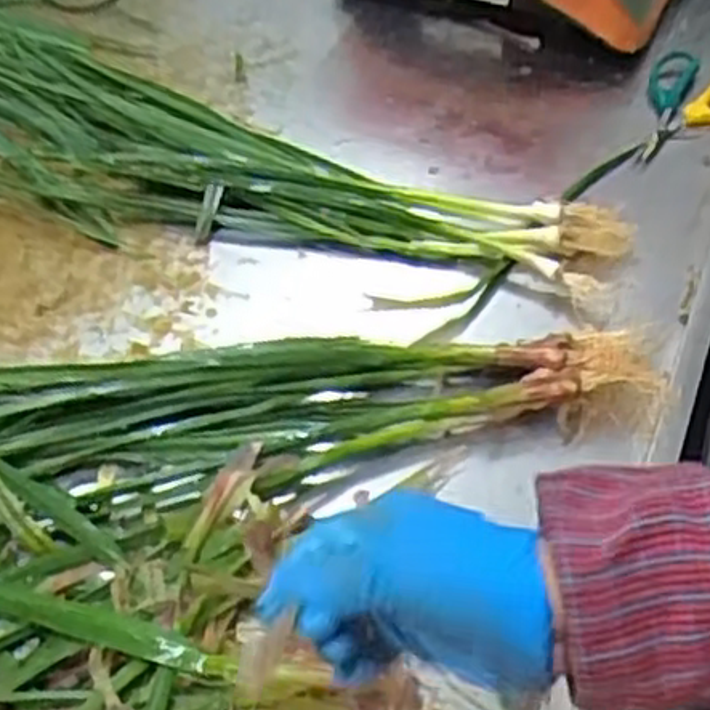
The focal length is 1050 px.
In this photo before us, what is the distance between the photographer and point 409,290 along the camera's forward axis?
804 mm

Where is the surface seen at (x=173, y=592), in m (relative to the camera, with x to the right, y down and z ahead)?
(-0.097, 0.128, 0.561)

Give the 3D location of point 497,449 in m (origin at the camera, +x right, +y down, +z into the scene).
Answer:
(0.093, 0.062, 0.680)

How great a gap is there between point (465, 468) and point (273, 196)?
265 millimetres

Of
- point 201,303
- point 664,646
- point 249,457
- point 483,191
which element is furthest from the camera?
point 483,191

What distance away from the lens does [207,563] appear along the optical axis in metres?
0.573

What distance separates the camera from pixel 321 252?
79.6 centimetres

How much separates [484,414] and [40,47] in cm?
51.7

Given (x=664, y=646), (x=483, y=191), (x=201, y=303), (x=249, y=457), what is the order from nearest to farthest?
(x=664, y=646)
(x=249, y=457)
(x=201, y=303)
(x=483, y=191)

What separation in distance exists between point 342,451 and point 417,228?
20.7cm

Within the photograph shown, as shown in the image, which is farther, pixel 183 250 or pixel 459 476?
pixel 183 250

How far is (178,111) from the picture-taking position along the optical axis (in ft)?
2.842

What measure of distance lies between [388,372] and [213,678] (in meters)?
0.256

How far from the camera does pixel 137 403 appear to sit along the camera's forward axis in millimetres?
669

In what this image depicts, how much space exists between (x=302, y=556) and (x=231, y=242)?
15.87 inches

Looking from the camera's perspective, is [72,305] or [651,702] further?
[72,305]

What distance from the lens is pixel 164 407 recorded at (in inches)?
26.24

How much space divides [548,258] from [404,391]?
156mm

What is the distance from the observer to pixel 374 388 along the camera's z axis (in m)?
0.710

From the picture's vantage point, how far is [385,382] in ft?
2.322

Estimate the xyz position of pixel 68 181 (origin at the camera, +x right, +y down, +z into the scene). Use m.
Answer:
(-0.217, -0.130, 0.825)

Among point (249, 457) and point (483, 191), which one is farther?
point (483, 191)

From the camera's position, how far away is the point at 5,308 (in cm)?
75.3
